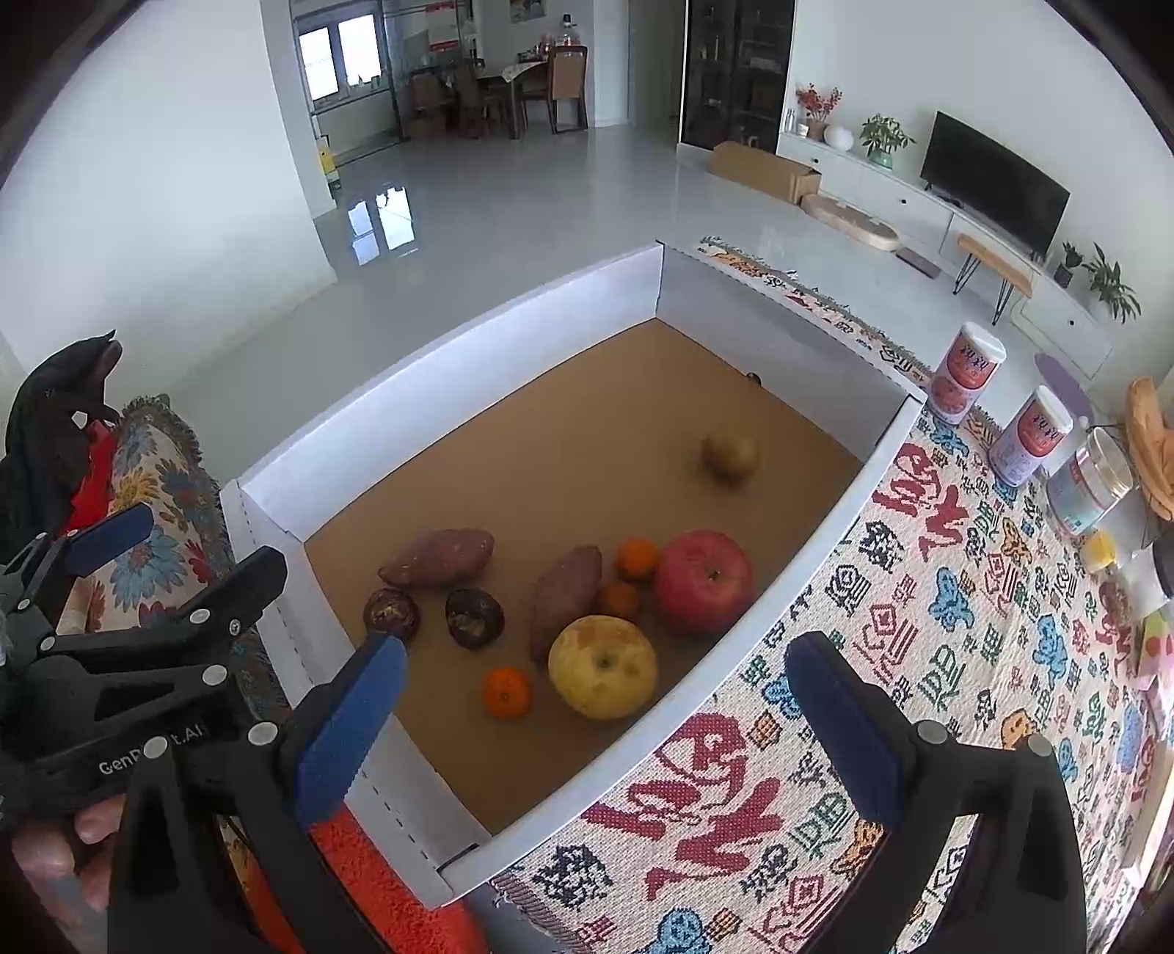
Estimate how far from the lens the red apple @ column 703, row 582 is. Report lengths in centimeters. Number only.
26.5
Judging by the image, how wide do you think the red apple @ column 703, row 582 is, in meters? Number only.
0.064
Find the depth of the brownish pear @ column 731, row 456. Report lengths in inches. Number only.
13.4
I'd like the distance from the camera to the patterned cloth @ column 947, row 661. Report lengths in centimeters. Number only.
27.9
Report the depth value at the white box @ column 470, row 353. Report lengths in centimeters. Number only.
34.5
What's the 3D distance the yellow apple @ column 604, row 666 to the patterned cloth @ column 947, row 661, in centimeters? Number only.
30.0
